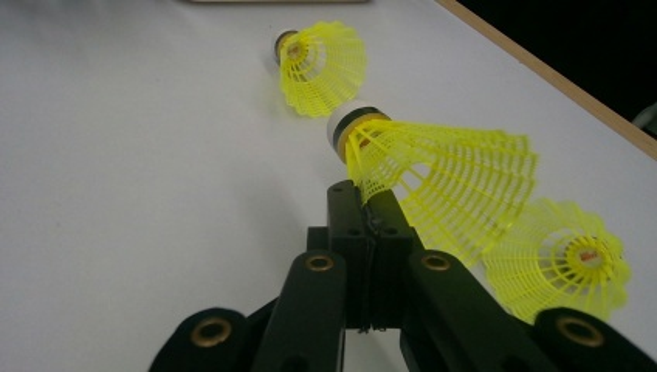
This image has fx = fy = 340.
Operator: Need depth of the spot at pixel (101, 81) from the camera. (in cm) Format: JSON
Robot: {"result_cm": 21.9}
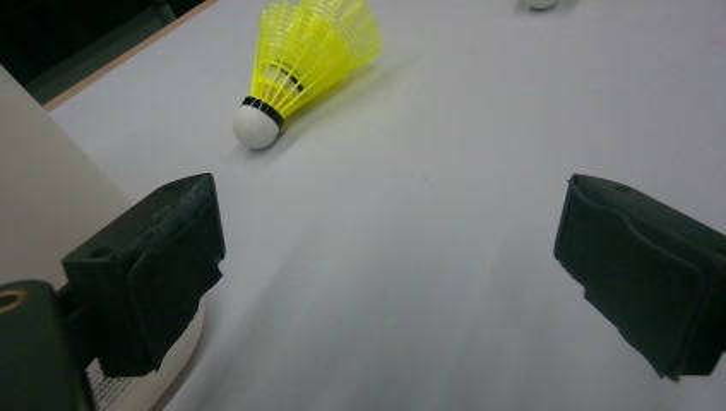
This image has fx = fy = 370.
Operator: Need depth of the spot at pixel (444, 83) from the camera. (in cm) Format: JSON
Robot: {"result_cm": 23.3}
